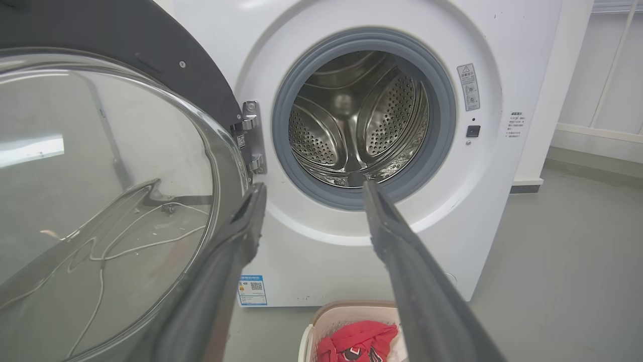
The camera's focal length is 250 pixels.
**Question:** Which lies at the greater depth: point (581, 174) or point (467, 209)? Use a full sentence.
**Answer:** Of point (581, 174) and point (467, 209), the more remote from the camera is point (581, 174).

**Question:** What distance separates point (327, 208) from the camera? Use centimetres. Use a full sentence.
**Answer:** The camera depth at point (327, 208) is 53.3cm.

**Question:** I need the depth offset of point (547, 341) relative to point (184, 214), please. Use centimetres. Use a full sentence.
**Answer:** The distance from the camera to point (547, 341) exceeds that to point (184, 214) by 22.8cm.

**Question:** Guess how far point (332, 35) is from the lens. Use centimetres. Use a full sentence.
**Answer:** Point (332, 35) is at a depth of 40.6cm.

